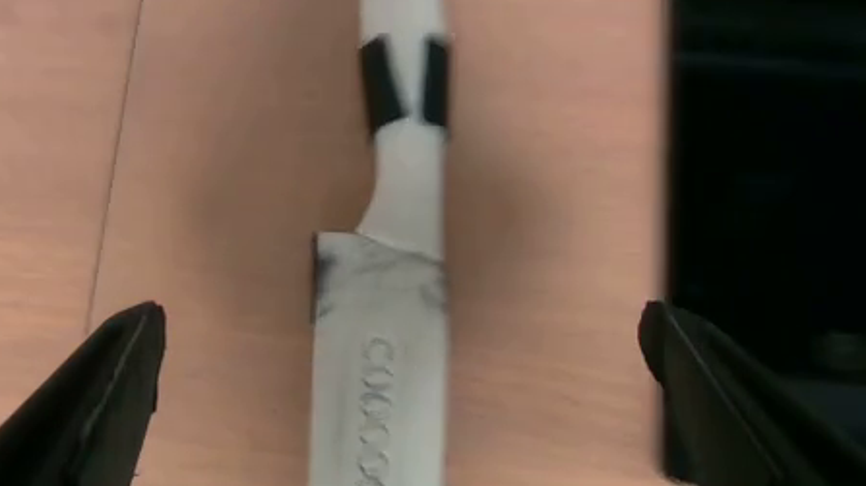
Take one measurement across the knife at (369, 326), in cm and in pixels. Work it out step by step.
Real size ≈ 4.4 cm
Edge pixels: (314, 325), (446, 328)
Size in the image = √((446 − 314)² + (328 − 325)²) = 132 px
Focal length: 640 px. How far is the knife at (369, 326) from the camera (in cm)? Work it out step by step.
Depth = focal length × real size ÷ size in the image = 640 × 4.4 ÷ 132 = 21.3 cm
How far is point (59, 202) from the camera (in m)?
0.24
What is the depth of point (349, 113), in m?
0.25
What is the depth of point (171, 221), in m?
0.24
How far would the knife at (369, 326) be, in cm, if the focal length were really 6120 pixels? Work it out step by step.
Depth = focal length × real size ÷ size in the image = 6120 × 4.4 ÷ 132 = 204.0 cm
